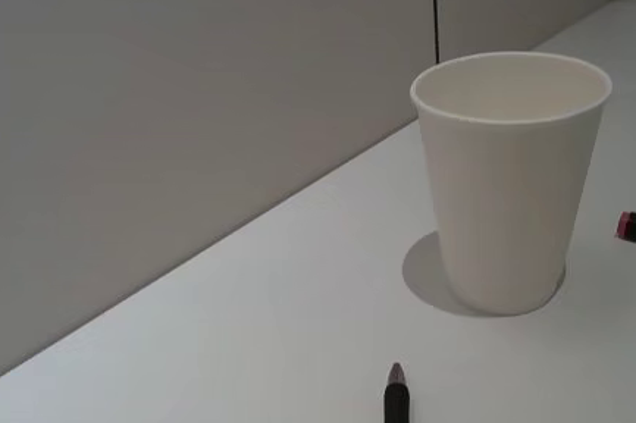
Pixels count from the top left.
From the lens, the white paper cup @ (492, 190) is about 24 cm away.
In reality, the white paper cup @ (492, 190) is 7 cm wide.
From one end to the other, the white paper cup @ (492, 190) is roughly 12 cm.
